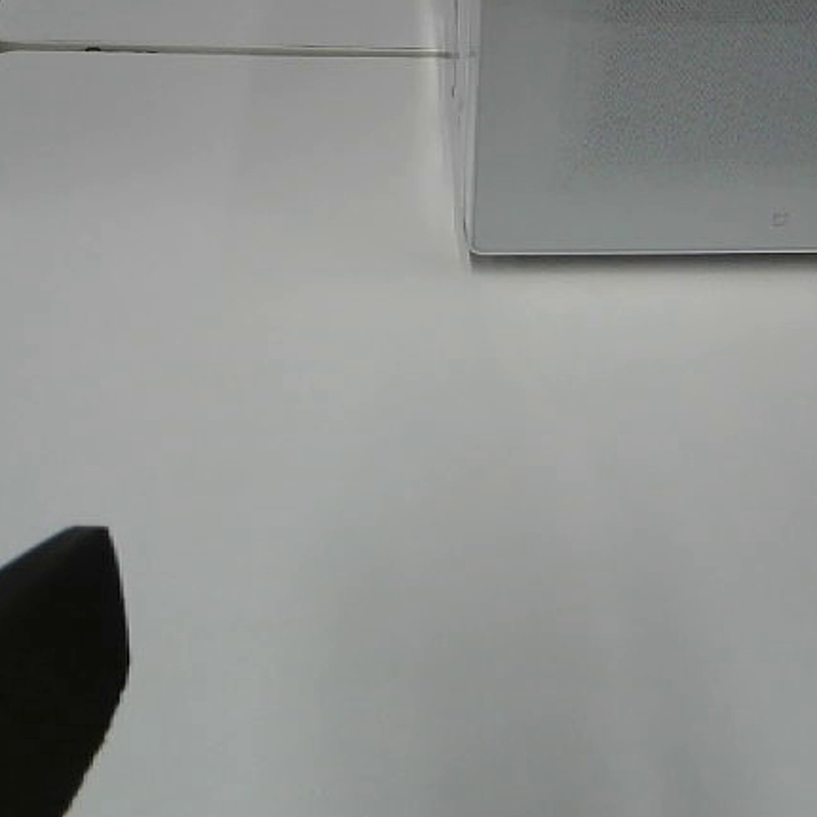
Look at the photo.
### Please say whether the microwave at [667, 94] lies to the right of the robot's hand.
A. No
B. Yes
B. Yes

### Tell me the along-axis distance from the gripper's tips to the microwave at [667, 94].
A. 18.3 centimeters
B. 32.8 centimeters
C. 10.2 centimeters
B. 32.8 centimeters

